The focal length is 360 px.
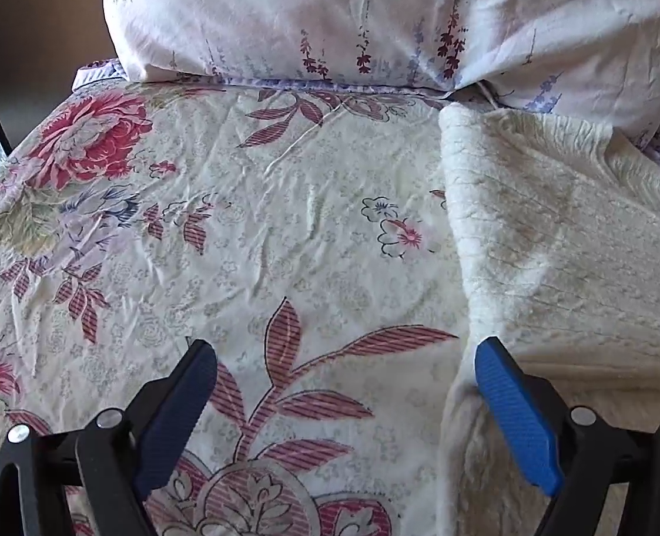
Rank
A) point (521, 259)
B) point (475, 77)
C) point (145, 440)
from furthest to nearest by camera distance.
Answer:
point (475, 77) → point (521, 259) → point (145, 440)

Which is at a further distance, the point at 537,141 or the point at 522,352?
the point at 537,141

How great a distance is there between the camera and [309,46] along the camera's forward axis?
8.42 inches

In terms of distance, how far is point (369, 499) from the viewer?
0.345ft

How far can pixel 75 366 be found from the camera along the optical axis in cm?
12.8

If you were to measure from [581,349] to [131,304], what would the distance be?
0.646ft

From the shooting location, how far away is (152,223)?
179 millimetres

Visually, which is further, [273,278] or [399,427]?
[273,278]

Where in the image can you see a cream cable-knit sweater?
[602, 277]

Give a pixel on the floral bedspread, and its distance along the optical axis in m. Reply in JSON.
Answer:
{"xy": [231, 248], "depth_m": 0.170}

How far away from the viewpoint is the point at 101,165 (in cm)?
20.6

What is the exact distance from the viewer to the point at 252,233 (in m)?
0.18

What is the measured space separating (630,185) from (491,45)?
0.17m

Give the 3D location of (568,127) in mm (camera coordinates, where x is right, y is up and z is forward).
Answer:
(184, 108, 219)

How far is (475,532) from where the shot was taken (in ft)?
0.29

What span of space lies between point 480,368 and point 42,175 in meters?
0.29

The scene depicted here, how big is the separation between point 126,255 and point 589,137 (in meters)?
0.33

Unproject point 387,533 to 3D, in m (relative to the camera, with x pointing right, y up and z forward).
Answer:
(0.018, -0.091, 0.097)

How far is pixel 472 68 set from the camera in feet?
0.70
